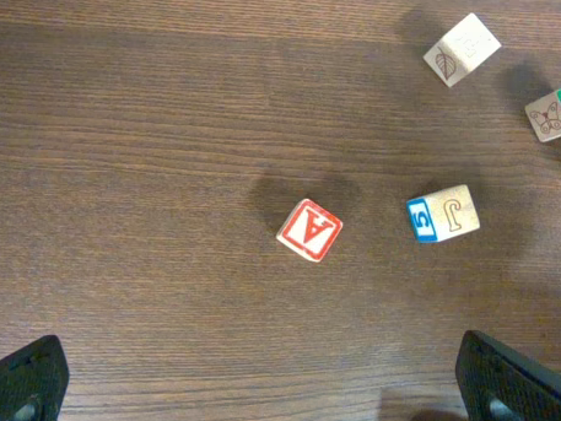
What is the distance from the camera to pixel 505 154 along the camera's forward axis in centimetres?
30.3

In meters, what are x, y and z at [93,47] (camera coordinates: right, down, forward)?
(-0.134, -0.117, 0.280)

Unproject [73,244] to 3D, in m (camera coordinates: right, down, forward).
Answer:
(-0.142, 0.024, 0.265)

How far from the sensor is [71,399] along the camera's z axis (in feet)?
0.84

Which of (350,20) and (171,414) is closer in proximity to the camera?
(171,414)

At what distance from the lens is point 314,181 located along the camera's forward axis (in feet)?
0.94

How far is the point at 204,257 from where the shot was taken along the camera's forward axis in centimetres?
27.4

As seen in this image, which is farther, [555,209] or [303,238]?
[555,209]

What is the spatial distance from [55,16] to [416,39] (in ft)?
0.87

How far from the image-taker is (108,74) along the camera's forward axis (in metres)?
0.28

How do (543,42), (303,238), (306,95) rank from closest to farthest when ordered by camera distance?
(303,238) < (306,95) < (543,42)

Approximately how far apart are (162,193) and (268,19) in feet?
0.49

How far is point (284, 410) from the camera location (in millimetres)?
269

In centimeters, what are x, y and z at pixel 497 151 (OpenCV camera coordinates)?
(16.2, -4.4, 30.3)

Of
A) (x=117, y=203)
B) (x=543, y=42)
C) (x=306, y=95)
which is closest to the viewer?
(x=117, y=203)

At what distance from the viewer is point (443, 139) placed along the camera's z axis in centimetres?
30.0

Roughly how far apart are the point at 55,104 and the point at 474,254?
31.8cm

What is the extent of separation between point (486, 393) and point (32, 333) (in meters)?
0.28

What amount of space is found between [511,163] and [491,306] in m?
0.11

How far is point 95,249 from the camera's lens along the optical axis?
267 millimetres

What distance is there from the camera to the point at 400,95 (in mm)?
300

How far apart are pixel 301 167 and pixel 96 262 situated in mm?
156
